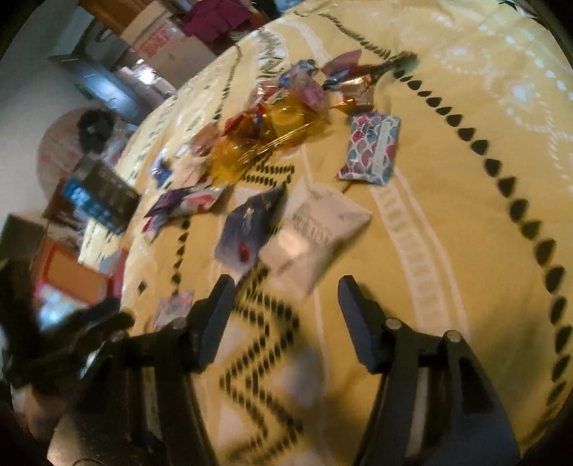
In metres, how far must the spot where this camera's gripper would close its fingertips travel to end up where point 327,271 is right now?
0.030

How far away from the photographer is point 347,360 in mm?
101

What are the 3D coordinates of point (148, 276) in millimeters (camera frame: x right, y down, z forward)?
(-191, 70, 265)

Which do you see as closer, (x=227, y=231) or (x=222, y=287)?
(x=222, y=287)

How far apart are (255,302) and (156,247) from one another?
0.212 m

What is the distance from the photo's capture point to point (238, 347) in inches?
5.48

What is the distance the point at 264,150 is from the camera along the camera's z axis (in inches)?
8.76

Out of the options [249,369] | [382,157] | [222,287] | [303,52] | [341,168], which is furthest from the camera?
[303,52]

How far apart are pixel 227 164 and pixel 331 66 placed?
16.9cm

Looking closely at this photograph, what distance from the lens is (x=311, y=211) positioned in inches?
6.03

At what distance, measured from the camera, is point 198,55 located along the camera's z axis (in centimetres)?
110.2

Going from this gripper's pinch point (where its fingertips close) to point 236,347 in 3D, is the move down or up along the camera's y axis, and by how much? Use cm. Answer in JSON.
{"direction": "down", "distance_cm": 5.0}

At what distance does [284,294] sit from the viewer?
14.3cm

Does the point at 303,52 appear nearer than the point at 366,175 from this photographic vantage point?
No

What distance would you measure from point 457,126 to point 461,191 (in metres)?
0.064

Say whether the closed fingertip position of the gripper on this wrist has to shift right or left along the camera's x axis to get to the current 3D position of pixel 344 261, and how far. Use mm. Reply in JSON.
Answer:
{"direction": "right", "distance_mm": 38}

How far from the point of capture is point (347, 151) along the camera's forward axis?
17.3 cm

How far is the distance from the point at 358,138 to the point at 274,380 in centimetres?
18.8

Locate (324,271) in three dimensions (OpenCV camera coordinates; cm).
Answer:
(2.7, 2.8, 13.8)

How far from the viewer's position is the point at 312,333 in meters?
0.120

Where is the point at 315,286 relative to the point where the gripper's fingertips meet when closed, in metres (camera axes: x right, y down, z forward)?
(0.020, 0.001, 0.006)

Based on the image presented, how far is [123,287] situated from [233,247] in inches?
11.06

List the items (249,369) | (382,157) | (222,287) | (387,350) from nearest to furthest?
(387,350) → (222,287) → (249,369) → (382,157)

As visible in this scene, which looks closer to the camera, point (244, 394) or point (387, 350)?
point (387, 350)

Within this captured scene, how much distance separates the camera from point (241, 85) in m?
0.409

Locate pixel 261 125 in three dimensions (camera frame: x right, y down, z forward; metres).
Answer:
(-0.023, -0.111, 0.223)

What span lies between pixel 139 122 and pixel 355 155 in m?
2.575
